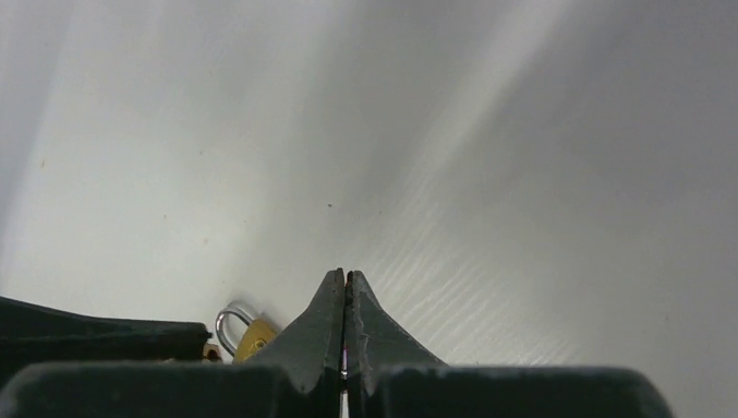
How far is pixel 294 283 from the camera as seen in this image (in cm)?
28.0

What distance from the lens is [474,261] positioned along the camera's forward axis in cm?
22.9

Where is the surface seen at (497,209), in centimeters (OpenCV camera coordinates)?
(6.0, 0.0, 22.3)

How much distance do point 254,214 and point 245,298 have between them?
0.181 feet

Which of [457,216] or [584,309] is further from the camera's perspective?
[457,216]

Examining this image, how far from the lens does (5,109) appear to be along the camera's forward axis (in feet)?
1.41

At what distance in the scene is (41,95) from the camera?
40.1 cm

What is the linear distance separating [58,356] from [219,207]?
0.20m

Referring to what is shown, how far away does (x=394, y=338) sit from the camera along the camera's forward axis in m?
0.09

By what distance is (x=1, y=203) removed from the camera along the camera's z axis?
0.45m

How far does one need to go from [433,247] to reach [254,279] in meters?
0.12

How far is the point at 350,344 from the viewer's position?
90mm

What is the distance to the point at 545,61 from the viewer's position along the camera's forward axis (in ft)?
0.69

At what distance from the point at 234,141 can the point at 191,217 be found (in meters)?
0.07

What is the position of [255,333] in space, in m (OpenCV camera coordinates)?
(-0.070, 0.076, 0.284)

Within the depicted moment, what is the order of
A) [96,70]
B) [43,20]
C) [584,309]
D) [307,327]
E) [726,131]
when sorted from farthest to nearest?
1. [43,20]
2. [96,70]
3. [584,309]
4. [726,131]
5. [307,327]

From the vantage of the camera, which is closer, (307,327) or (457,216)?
(307,327)

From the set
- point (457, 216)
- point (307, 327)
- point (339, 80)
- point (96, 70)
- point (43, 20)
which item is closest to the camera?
point (307, 327)

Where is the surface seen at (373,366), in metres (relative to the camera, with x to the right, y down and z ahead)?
(0.001, 0.026, 0.076)

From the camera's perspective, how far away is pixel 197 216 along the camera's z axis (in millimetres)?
317

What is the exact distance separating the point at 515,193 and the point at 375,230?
0.244ft

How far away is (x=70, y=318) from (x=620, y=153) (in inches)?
8.07

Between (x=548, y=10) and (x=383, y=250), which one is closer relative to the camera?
(x=548, y=10)
